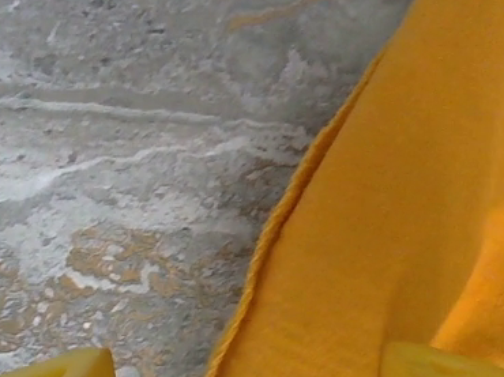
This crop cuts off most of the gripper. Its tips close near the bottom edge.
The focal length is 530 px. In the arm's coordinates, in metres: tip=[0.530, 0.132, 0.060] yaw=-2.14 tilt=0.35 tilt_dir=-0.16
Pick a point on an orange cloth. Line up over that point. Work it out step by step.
Orange cloth: pixel (481, 210)
Where the gripper would land: (261, 326)
Offset right in the picture ≈ 0.046 m
Offset up in the picture ≈ 0.024 m
Picture right, in the arm's axes = (cos(yaw), sin(yaw)) = (cos(-2.14), sin(-2.14)) = (-0.539, -0.842)
Picture up, in the arm's axes = (-sin(yaw), cos(yaw)) = (0.842, -0.539)
Move = offset right * picture right + offset up * picture up = 0.046 * (-0.539, -0.842) + 0.024 * (0.842, -0.539) = (-0.005, -0.052) m
Target = tip + move = (0.530, 0.132) + (-0.005, -0.052) = (0.525, 0.080) m
Distance to move = sqrt((-0.005)^2 + (-0.052)^2) = 0.052 m
Lined up already (within 0.02 m)? 0.052 >= 0.02, so no
